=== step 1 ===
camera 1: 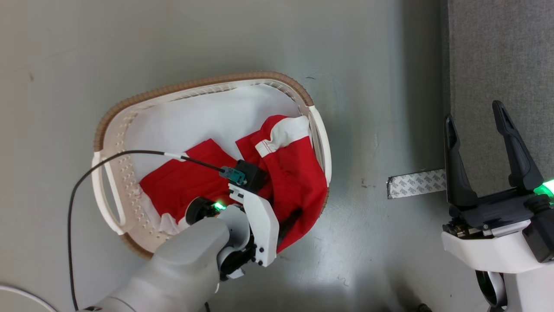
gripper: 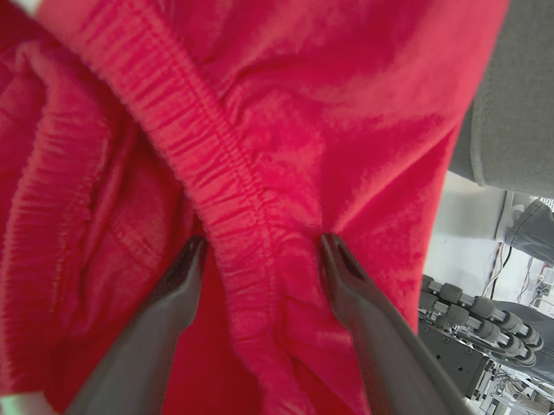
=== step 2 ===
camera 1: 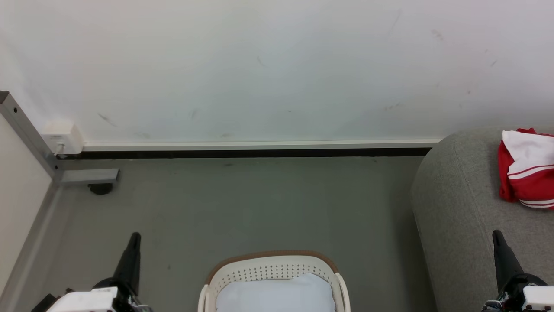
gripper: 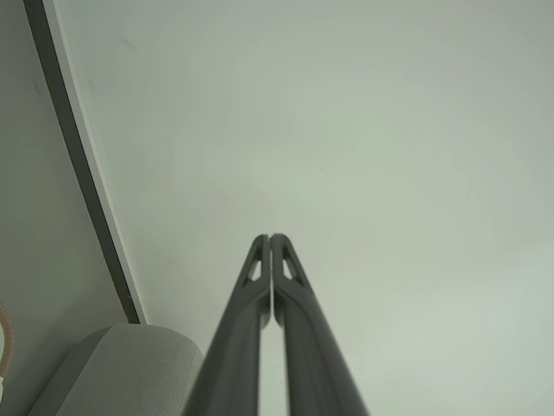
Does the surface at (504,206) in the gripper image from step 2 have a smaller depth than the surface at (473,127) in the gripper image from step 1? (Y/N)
N.
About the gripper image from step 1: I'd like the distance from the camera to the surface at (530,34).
Approximately 20.6 cm.
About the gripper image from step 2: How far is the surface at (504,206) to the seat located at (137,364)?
Approximately 97.4 cm.
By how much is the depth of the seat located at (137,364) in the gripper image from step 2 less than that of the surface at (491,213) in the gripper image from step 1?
36.1 cm.
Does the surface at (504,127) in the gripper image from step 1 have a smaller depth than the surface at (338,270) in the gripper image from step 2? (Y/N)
Y.
